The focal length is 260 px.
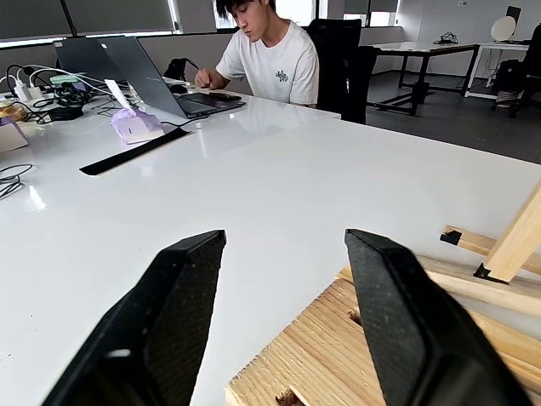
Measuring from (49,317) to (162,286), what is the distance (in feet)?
0.979

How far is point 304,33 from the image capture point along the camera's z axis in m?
0.967

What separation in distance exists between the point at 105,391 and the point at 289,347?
0.530ft

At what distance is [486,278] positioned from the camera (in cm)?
23.4

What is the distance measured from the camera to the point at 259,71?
1.029m

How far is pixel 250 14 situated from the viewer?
2.999ft

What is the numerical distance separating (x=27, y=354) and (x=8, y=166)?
56.5 cm

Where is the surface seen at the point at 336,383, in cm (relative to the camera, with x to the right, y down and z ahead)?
(4.4, 11.9, 16.3)

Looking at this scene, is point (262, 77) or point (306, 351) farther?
point (262, 77)

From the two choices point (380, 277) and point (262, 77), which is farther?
point (262, 77)

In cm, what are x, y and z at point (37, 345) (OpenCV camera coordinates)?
(-21.7, 13.3, 23.4)

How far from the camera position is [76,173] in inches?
21.70

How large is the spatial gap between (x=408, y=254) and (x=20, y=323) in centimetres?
36.1

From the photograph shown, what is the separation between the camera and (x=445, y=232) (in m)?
0.311

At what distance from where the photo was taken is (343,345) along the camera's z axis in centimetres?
18.4

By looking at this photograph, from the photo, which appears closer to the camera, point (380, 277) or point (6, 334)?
point (380, 277)

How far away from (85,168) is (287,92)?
2.393ft

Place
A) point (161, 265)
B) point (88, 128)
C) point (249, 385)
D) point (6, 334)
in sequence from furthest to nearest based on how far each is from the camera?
point (88, 128) > point (6, 334) > point (249, 385) > point (161, 265)

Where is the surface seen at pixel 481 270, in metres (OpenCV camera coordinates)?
(0.201, 0.064, 0.237)

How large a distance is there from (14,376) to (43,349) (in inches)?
1.08

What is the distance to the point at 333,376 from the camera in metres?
0.167

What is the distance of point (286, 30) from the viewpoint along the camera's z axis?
969 mm

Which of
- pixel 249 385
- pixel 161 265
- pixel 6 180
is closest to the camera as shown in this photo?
pixel 161 265
